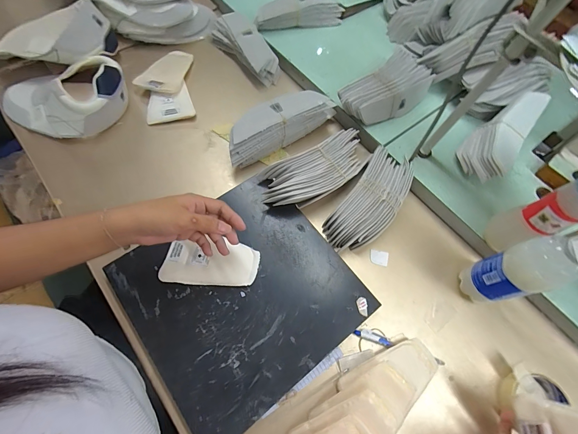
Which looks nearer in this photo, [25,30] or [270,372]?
[270,372]

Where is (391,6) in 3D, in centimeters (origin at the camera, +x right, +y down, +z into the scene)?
(24.4, -49.9, 69.0)

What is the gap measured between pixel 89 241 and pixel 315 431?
1.182 feet

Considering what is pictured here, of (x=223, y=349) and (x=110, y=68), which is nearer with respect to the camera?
(x=223, y=349)

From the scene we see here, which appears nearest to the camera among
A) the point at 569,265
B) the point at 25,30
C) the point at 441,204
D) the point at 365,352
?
the point at 569,265

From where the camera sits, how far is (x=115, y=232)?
13.08 inches

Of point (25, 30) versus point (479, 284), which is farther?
point (25, 30)

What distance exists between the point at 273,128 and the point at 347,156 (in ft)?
0.465

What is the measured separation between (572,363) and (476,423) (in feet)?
0.628

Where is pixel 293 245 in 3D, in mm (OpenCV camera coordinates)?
(7, 46, 472)

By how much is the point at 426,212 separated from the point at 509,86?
300mm

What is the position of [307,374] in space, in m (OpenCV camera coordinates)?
(0.025, 0.216, 0.399)

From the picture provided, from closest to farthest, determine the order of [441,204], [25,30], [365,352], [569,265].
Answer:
[569,265], [365,352], [441,204], [25,30]

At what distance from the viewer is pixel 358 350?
0.434 meters

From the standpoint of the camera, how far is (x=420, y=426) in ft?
1.320

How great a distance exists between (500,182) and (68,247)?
654 millimetres

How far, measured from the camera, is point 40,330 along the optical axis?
24.2 cm

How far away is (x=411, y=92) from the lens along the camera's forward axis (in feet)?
1.809

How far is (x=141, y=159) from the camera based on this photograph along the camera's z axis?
53.8cm

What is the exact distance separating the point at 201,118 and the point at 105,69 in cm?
18.1

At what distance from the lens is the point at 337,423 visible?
0.360m

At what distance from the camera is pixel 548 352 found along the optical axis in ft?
1.498

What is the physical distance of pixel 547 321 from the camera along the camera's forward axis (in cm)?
47.2
